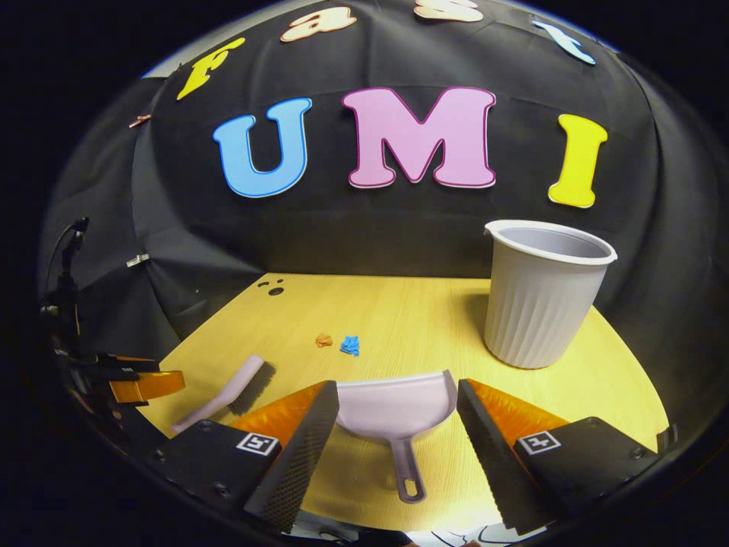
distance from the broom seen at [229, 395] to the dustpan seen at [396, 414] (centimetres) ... 26.5
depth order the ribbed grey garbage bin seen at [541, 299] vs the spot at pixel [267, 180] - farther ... spot at pixel [267, 180]
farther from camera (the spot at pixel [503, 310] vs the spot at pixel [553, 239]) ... spot at pixel [553, 239]
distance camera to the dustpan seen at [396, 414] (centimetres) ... 29.8
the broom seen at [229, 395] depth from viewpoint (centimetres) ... 29.7
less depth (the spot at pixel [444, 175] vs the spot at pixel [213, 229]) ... spot at pixel [444, 175]
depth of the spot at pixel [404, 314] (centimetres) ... 55.4
